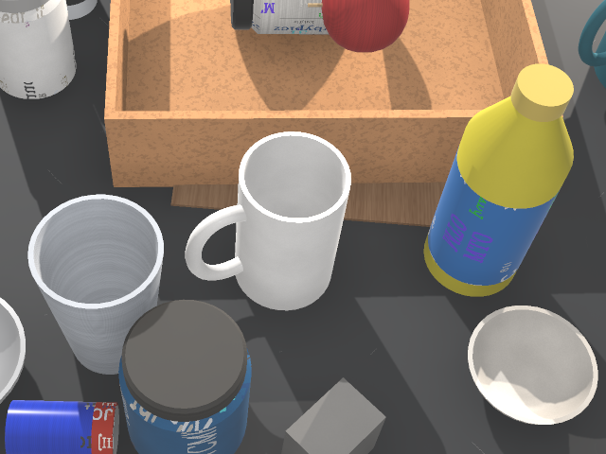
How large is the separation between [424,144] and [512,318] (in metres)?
0.130

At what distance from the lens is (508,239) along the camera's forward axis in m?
0.590

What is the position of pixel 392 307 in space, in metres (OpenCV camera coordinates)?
(0.059, 0.053, 0.642)

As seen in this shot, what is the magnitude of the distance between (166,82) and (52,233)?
8.74 inches

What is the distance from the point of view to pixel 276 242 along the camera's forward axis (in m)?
0.566

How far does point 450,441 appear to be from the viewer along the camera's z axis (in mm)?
594

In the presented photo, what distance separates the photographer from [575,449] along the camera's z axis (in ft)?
1.963

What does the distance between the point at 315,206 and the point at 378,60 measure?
0.589 ft

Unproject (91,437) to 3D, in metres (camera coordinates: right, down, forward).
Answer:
(-0.120, 0.119, 0.544)

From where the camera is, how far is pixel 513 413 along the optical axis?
58.3 centimetres

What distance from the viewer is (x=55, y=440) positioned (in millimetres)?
543

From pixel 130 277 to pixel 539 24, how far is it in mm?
412

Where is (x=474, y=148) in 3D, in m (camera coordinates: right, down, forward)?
(0.097, -0.045, 0.554)

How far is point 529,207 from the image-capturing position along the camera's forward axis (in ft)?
1.846

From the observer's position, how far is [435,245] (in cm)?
63.6

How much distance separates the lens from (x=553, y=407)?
60.5cm

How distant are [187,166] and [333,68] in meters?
0.158
